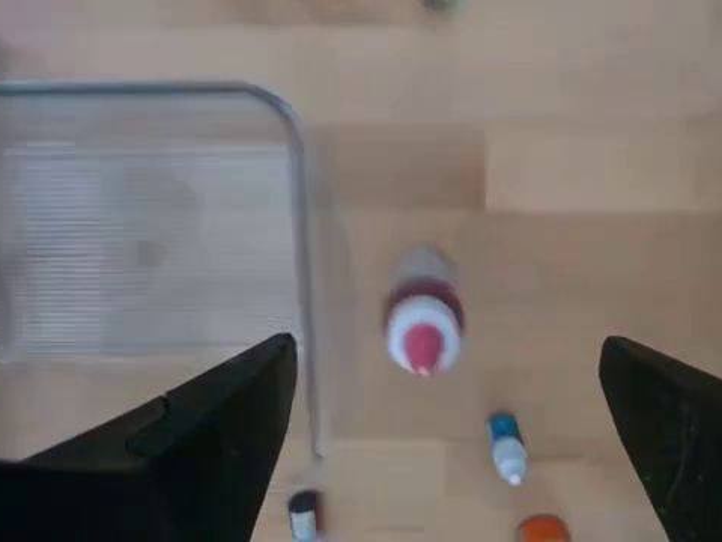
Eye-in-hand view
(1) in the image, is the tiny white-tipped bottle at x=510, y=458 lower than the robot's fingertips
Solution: yes
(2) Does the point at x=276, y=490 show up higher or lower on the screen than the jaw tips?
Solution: lower
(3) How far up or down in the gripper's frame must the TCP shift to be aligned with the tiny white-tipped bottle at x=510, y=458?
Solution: 132 mm down
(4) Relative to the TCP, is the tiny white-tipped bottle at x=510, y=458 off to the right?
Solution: yes
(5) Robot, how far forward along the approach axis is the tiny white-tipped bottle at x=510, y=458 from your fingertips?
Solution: 115 mm
